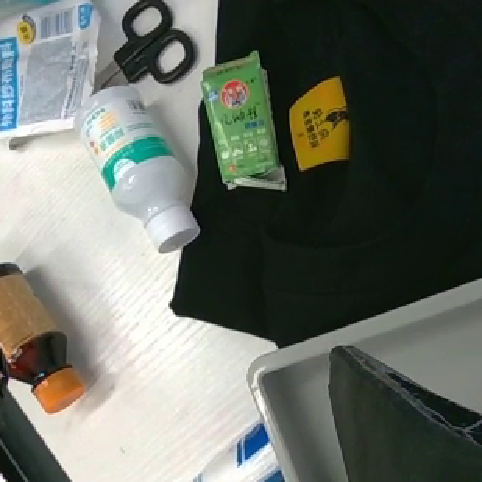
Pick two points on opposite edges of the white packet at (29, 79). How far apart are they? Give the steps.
Real size ≈ 9.1 cm
Opposite edges: (24, 136), (36, 9)
Size in the image = √((36 - 24)² + (136 - 9)²) = 128 px
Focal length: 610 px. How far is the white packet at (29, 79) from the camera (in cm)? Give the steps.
Depth = focal length × real size / size in the image = 610 × 9.1 / 128 = 43.4 cm
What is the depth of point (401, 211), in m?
0.29
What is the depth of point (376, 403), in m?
0.12
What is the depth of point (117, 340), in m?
0.40
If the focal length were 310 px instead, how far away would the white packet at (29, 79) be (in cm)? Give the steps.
Depth = focal length × real size / size in the image = 310 × 9.1 / 128 = 22.0 cm
